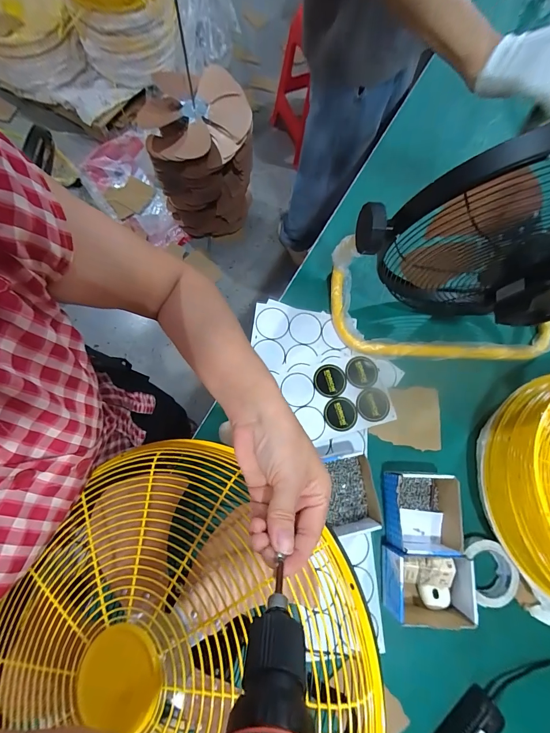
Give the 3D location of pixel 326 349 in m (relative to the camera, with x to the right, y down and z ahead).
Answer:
(0.108, -0.033, 0.693)

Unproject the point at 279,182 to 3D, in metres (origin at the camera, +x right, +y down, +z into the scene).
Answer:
(0.025, -0.894, 1.632)

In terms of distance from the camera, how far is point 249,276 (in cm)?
148.1

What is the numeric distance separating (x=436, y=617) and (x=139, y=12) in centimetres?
211.5

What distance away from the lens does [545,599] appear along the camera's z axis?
1.892ft

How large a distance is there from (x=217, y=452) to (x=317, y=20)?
878 millimetres

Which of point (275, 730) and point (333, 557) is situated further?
point (333, 557)

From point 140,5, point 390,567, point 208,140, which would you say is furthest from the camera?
point 140,5

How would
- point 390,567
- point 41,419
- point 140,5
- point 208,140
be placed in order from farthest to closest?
point 140,5
point 208,140
point 390,567
point 41,419

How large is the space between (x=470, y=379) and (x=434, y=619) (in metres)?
0.444

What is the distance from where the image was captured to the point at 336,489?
615 mm

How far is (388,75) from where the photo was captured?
2.466ft

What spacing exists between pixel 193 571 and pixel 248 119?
1301 mm

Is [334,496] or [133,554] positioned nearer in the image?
[133,554]

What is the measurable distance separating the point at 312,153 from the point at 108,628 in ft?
4.157

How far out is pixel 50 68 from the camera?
1423 millimetres

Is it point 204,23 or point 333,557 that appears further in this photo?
point 204,23

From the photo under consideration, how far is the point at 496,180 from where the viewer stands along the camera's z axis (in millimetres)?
351

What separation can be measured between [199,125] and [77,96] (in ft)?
2.603

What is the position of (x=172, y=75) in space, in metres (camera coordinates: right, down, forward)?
(-0.340, -0.958, 1.110)

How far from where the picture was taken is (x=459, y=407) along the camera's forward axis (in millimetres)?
678

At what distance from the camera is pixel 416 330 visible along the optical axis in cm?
71.5

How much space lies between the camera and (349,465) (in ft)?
2.001
